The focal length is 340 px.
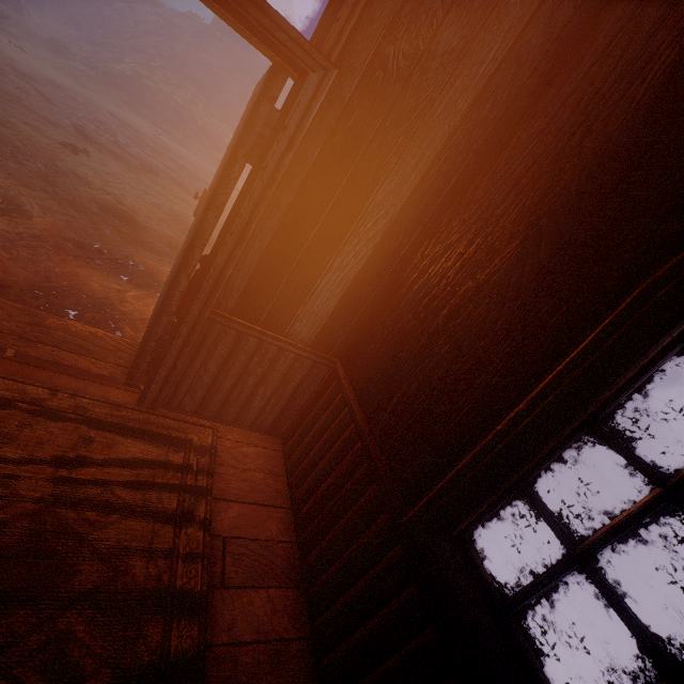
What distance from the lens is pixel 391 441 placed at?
1889mm

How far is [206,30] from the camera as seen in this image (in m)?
29.0

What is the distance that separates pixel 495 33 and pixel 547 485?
9827mm

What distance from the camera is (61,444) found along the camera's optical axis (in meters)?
1.82

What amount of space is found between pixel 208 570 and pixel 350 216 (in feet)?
6.88

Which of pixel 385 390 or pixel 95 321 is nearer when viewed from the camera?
pixel 385 390

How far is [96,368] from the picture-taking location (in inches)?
91.4

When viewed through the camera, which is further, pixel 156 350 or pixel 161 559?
pixel 156 350

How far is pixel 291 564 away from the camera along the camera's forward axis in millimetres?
2045

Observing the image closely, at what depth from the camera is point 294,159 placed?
6.07ft

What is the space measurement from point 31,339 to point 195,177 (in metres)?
14.7

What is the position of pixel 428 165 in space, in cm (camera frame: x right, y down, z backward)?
(52, -106, -205)

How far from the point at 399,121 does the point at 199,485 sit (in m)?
2.42

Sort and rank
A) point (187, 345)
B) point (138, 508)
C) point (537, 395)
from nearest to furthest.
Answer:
point (537, 395) → point (138, 508) → point (187, 345)

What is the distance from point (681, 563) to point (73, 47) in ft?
126

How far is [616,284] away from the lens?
1.26m

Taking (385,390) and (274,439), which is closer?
(385,390)

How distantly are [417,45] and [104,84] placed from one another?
85.2 ft

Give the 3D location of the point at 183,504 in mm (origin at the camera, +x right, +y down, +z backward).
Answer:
(-898, 922, -1935)

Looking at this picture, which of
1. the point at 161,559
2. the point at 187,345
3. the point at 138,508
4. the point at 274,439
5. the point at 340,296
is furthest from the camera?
the point at 274,439

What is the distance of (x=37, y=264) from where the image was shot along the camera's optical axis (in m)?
4.39

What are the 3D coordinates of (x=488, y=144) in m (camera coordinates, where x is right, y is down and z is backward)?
(0.89, -1.20, -2.08)

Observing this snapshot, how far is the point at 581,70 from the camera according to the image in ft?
5.78
